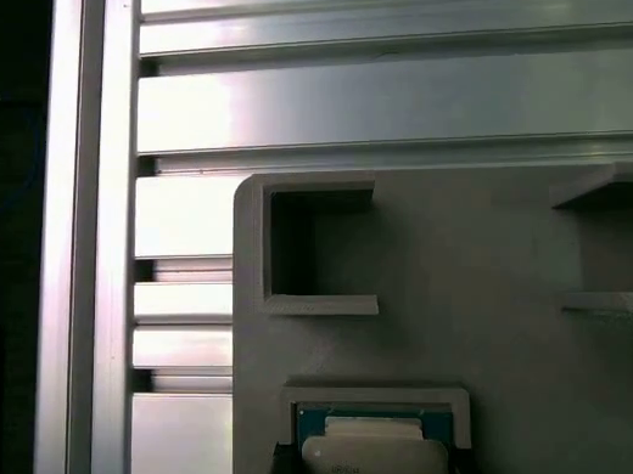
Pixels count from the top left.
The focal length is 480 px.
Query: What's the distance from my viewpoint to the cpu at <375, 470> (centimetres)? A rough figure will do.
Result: 12 centimetres.
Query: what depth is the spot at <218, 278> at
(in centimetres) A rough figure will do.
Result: 17 centimetres.
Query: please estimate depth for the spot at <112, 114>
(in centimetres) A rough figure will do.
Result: 17 centimetres.
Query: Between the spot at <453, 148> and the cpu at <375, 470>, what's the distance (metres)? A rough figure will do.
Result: 0.11 metres.
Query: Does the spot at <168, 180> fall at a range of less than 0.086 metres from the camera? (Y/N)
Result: N.
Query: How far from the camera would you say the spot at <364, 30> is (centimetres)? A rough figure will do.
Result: 18 centimetres.
